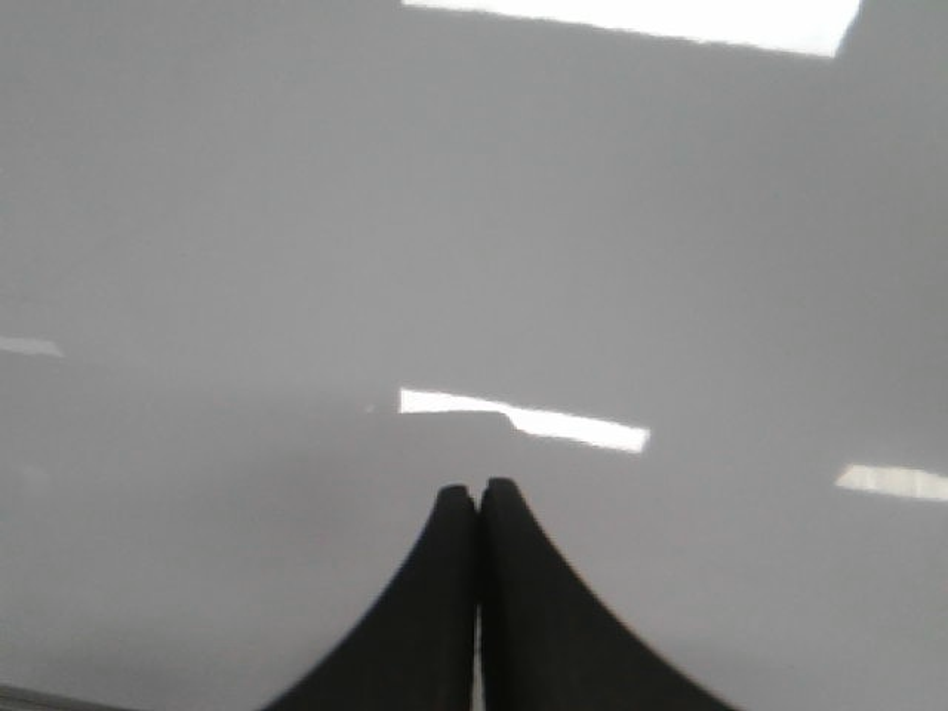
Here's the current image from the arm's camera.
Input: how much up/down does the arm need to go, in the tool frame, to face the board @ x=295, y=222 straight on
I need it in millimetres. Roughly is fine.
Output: About 32mm up.
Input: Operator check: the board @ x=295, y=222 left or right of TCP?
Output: For the board @ x=295, y=222, it's left.
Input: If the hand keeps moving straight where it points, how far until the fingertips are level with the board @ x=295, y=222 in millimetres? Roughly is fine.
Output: That'd be 95mm.
